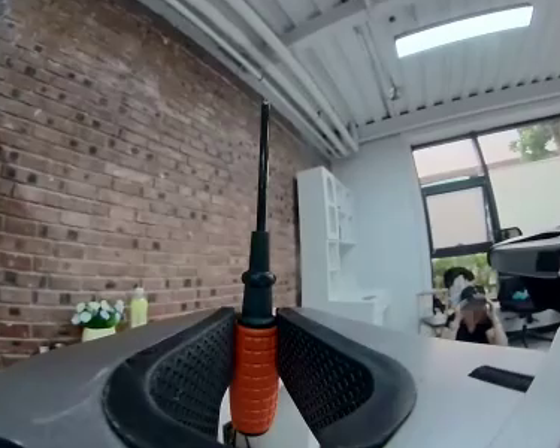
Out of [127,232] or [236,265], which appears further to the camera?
[236,265]

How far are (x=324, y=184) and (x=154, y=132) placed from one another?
1471mm

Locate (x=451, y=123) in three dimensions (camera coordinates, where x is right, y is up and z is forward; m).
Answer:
(2.376, 1.289, 2.558)

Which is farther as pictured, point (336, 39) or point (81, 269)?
point (336, 39)

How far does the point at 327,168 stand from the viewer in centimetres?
314.4

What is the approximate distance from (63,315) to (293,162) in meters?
2.116

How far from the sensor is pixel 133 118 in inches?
33.40

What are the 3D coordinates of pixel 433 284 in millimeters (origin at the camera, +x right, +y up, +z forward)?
(1991, -808, 2686)

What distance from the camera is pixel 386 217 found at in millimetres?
2833

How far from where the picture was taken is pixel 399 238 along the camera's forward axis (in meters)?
2.732

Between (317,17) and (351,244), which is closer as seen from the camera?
(317,17)

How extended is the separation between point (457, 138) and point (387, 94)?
1.311 metres

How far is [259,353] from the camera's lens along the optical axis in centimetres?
10.2

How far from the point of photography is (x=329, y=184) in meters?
2.103

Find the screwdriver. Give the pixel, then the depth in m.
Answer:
(256, 371), 0.102 m

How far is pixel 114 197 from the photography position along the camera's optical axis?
776 mm

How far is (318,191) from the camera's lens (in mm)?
1986

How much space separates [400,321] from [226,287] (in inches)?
92.55
